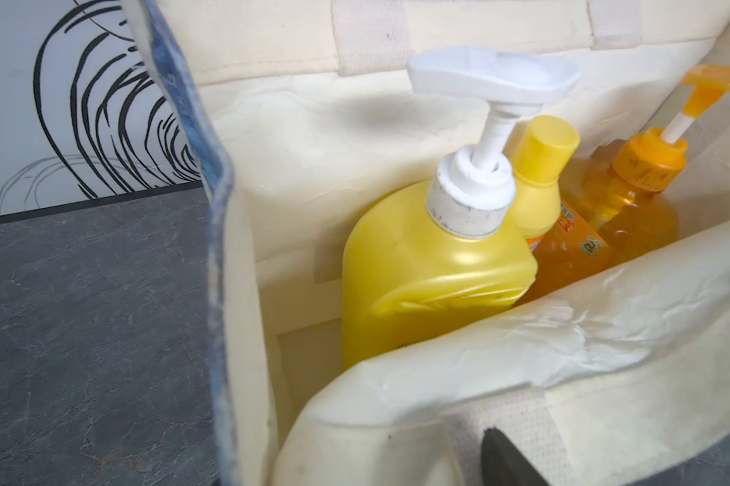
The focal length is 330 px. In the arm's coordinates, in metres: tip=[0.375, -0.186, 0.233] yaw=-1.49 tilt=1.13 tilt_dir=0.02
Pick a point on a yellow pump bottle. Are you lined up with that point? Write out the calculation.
Yellow pump bottle: at (430, 267)
Spot straight below the gripper: (377, 442)
Gap right in the image ≈ 0.027 m
Gap up in the image ≈ 0.069 m
Image right, in the arm's axes = (cos(yaw), sin(yaw)) = (cos(-1.49), sin(-1.49)) = (0.081, -0.997)
Image up, in the arm's axes = (-sin(yaw), cos(yaw)) = (0.997, 0.081)
Move = gap right × image right + gap up × image up = 0.027 × (0.081, -0.997) + 0.069 × (0.997, 0.081) = (0.071, -0.021) m
Goal = tip + move = (0.375, -0.186) + (0.071, -0.021) = (0.446, -0.207) m
Length of the move = √(0.071² + (-0.021)²) = 0.074 m
Lined up (within 0.02 m)? 0.074 ≥ 0.02, so no
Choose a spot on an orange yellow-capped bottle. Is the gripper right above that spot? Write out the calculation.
Orange yellow-capped bottle: at (543, 158)
Spot straight below the gripper: (377, 442)
Gap right in the image ≈ 0.088 m
Gap up in the image ≈ 0.126 m
Image right, in the arm's axes = (cos(yaw), sin(yaw)) = (cos(-1.49), sin(-1.49)) = (0.081, -0.997)
Image up, in the arm's axes = (-sin(yaw), cos(yaw)) = (0.997, 0.081)
Move = gap right × image right + gap up × image up = 0.088 × (0.081, -0.997) + 0.126 × (0.997, 0.081) = (0.133, -0.078) m
Goal = tip + move = (0.375, -0.186) + (0.133, -0.078) = (0.508, -0.264) m
Length of the move = √(0.133² + (-0.078)²) = 0.154 m
Lined up (within 0.02 m)? 0.154 ≥ 0.02, so no
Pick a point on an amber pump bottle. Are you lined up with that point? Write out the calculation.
Amber pump bottle: at (625, 195)
Spot straight below the gripper: (377, 442)
Gap right in the image ≈ 0.174 m
Gap up in the image ≈ 0.148 m
Image right, in the arm's axes = (cos(yaw), sin(yaw)) = (cos(-1.49), sin(-1.49)) = (0.081, -0.997)
Image up, in the arm's axes = (-sin(yaw), cos(yaw)) = (0.997, 0.081)
Move = gap right × image right + gap up × image up = 0.174 × (0.081, -0.997) + 0.148 × (0.997, 0.081) = (0.162, -0.161) m
Goal = tip + move = (0.375, -0.186) + (0.162, -0.161) = (0.537, -0.347) m
Length of the move = √(0.162² + (-0.161)²) = 0.228 m
Lined up (within 0.02 m)? 0.228 ≥ 0.02, so no
